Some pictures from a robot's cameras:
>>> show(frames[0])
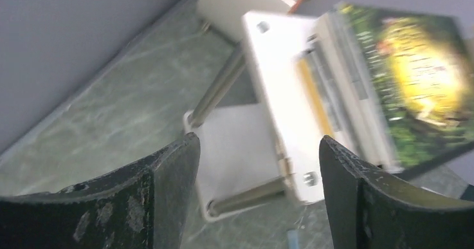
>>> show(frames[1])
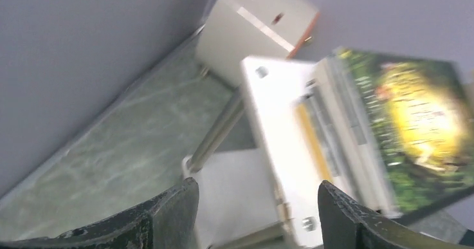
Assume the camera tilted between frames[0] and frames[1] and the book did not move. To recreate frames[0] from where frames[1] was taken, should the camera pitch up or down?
down
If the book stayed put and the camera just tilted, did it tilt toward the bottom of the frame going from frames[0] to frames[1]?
no
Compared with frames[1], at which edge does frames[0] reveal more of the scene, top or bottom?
bottom
